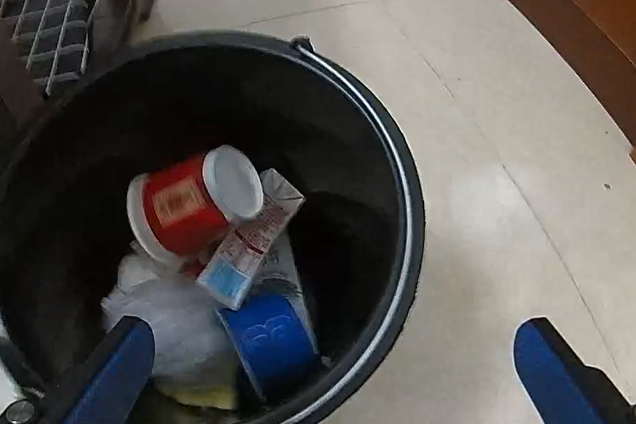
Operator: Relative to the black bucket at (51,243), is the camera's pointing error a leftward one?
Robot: no
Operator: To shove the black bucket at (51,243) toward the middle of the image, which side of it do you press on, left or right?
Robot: left
